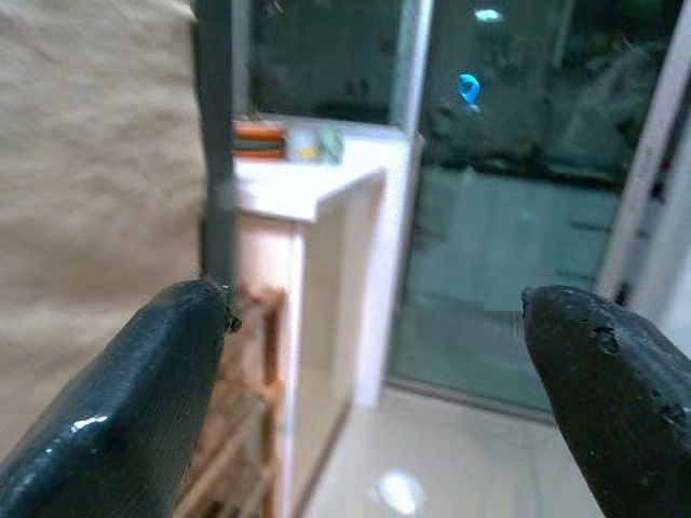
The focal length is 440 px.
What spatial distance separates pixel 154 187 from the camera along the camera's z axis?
1.291ft

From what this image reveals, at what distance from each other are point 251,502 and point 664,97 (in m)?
1.225

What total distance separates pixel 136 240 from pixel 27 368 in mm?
128

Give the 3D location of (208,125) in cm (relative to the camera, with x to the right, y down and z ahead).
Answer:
(-14.9, -13.7, 47.2)

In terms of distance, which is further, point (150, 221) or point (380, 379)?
point (380, 379)

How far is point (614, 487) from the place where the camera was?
0.070 m

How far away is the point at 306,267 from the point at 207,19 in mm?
393

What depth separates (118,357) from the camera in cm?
6.5

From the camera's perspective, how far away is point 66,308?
0.323 metres

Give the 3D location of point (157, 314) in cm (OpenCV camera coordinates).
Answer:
(-3.2, 1.1, 7.5)

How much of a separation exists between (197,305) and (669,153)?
125.8cm

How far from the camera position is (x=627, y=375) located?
6.7 centimetres

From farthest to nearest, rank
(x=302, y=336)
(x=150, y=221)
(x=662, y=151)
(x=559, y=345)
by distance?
(x=662, y=151)
(x=302, y=336)
(x=150, y=221)
(x=559, y=345)

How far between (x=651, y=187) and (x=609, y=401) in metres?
1.217

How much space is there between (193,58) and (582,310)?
1.472 feet

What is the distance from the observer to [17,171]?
0.276m

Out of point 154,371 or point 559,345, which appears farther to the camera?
point 559,345

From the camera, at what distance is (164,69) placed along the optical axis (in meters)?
0.389

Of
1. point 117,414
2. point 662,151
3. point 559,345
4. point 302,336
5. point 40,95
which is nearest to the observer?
point 117,414

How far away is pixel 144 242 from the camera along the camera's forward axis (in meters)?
0.393

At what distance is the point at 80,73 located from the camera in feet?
1.013

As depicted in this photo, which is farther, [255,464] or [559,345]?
[255,464]

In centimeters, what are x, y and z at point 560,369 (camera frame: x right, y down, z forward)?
(4.1, 2.3, 8.4)
